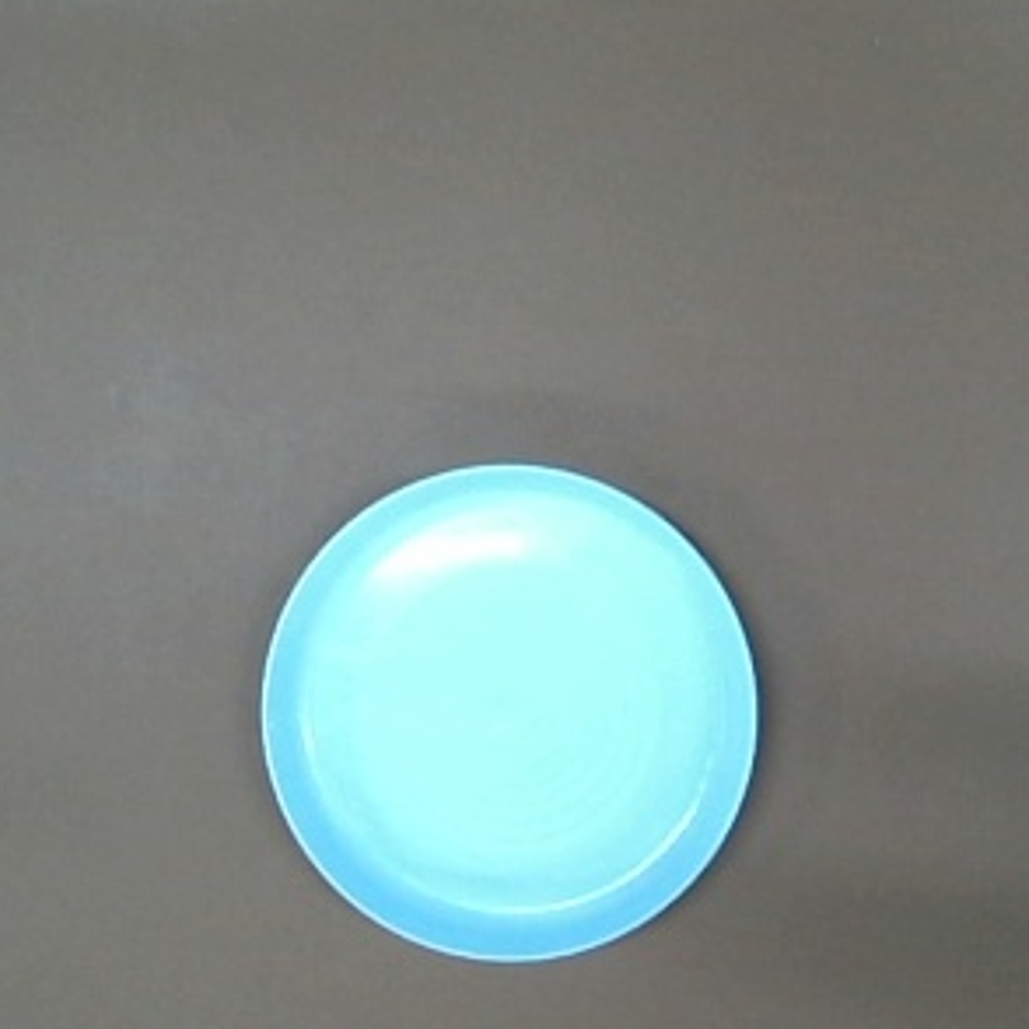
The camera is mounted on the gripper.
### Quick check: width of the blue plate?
7.4 inches.

